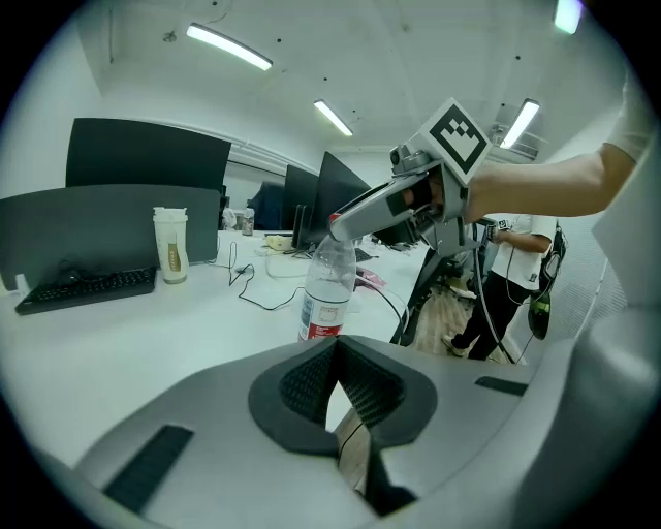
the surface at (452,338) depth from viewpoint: 141 centimeters
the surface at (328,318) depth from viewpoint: 19 centimeters
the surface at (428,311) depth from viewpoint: 197 centimeters
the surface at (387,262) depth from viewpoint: 103 centimeters
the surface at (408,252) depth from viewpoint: 171 centimeters
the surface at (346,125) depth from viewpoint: 253 centimeters
